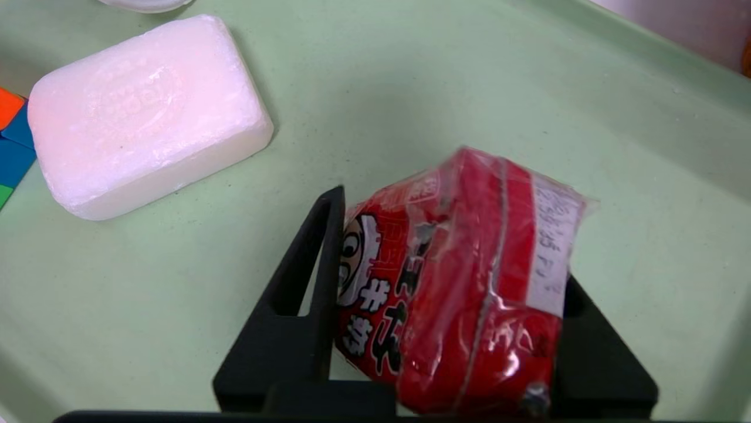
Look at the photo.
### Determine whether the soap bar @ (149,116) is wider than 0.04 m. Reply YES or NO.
YES

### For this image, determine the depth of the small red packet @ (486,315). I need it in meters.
about 0.072 m

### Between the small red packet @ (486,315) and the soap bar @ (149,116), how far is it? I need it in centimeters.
about 14.0 cm

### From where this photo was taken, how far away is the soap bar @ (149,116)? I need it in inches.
about 5.6 in

